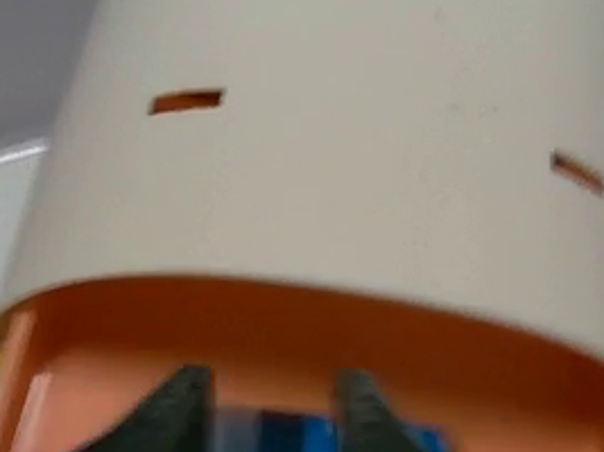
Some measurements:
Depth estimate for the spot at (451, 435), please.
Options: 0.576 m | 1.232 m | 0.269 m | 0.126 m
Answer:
0.269 m
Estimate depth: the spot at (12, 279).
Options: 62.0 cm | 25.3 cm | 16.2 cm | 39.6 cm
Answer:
25.3 cm
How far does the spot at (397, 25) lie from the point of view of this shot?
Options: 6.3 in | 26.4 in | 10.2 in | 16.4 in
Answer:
10.2 in
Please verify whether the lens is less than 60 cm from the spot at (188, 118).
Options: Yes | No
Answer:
Yes
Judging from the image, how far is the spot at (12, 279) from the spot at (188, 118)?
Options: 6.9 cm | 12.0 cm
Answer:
6.9 cm
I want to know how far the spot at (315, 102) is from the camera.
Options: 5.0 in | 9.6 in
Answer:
9.6 in
